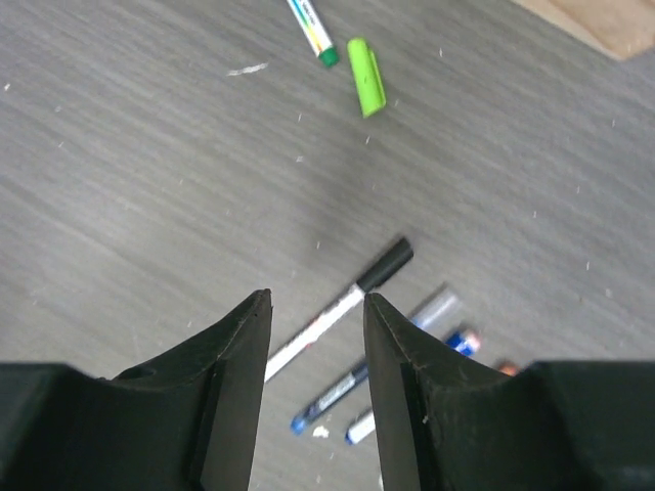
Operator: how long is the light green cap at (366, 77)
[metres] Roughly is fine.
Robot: It's about 0.04 m long.
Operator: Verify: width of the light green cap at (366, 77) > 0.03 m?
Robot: No
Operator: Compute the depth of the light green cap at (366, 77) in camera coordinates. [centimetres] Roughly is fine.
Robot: Estimated at 22 cm.
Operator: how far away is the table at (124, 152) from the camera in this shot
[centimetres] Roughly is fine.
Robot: Depth: 26 cm.
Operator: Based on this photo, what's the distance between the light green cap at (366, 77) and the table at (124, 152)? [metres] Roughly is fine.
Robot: ~0.16 m
